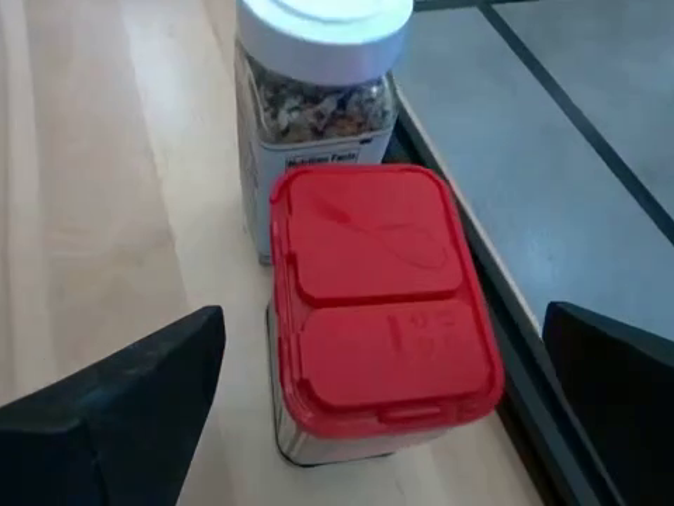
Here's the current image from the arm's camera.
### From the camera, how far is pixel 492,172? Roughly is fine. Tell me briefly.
Looking through the camera, pixel 492,172 is about 141 centimeters away.

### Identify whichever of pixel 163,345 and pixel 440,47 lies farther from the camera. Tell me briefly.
Of pixel 163,345 and pixel 440,47, the more distant from the viewpoint is pixel 440,47.

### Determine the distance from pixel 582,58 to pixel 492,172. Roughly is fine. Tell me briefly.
Between pixel 582,58 and pixel 492,172, the distance is 80 centimeters.

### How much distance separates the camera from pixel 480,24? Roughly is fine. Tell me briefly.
From the lens, pixel 480,24 is about 178 centimeters away.

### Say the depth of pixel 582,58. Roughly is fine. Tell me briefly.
Looking through the camera, pixel 582,58 is about 178 centimeters away.

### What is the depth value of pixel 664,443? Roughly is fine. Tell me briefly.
Pixel 664,443 lies at roughly 7 centimeters from the camera.

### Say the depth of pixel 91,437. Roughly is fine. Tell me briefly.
In this image, the depth of pixel 91,437 is roughly 6 centimeters.

